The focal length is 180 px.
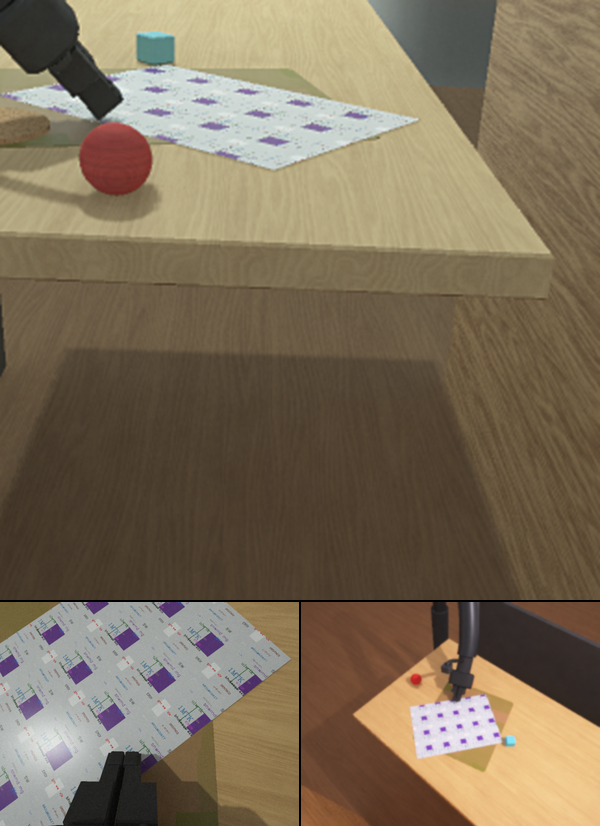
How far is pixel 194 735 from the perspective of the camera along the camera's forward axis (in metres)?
0.157

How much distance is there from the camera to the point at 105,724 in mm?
168

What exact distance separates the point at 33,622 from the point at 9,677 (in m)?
0.070

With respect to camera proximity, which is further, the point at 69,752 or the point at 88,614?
the point at 88,614

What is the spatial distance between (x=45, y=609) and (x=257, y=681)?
0.243 m

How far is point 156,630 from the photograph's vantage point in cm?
18.6

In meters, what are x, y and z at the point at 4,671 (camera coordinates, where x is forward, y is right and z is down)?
(0.193, -0.156, -0.046)

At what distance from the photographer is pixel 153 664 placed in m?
0.177

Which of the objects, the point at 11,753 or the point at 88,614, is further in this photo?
the point at 88,614

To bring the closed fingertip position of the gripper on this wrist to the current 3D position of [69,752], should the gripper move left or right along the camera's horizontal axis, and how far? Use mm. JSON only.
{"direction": "left", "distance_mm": 54}

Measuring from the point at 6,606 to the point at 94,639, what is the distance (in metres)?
0.126

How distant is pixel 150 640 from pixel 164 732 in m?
0.097

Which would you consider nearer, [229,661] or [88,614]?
[229,661]

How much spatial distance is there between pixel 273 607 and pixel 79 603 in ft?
0.678

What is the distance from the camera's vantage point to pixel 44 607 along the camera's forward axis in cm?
20.9

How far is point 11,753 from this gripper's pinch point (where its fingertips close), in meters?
0.115

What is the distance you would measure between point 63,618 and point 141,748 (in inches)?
6.72

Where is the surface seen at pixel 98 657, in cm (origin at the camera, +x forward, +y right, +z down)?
(18.5, -5.3, -5.9)

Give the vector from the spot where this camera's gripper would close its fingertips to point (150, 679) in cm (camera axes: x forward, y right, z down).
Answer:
(2.7, 2.0, -7.5)

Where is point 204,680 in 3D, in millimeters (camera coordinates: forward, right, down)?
(168, 52, -32)

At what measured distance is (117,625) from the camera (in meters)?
0.192

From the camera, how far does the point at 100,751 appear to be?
162 mm

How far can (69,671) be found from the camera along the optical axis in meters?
0.185

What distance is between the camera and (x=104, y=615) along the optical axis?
19.7 centimetres
